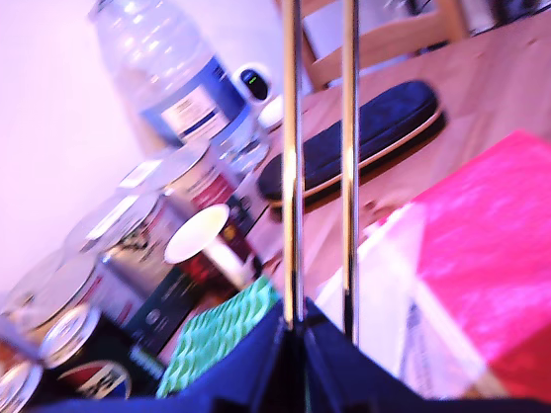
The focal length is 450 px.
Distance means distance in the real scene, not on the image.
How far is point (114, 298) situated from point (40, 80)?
1.164ft

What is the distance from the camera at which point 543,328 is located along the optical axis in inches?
10.65

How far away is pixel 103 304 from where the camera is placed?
46.1 cm

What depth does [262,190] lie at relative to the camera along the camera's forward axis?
1.809ft

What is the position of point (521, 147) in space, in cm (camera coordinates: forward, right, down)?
(39.9, 21.9, -5.2)

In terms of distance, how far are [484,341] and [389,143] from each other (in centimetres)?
26.0

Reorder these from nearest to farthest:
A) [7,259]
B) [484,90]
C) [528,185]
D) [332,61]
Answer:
[528,185], [484,90], [7,259], [332,61]

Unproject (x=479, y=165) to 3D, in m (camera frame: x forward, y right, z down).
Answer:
(0.413, 0.188, -0.038)

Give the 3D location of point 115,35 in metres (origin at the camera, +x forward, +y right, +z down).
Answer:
(0.672, -0.237, -0.254)

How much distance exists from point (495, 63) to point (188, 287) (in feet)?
1.478

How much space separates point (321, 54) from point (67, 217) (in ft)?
1.902

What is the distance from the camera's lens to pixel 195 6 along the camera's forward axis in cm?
78.8

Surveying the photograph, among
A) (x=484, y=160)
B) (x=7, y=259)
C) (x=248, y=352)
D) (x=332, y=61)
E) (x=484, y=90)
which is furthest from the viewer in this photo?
(x=332, y=61)

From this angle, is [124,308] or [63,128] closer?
[124,308]

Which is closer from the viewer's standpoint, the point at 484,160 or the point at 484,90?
the point at 484,160

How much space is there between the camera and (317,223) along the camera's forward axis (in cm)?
50.9

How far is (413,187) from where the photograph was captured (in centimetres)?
45.4

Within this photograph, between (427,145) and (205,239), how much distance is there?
263mm

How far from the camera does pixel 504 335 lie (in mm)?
282

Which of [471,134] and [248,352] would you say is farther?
[471,134]

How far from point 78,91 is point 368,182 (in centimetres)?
45.0

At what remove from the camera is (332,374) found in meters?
0.086

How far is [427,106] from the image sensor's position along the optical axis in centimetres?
48.7
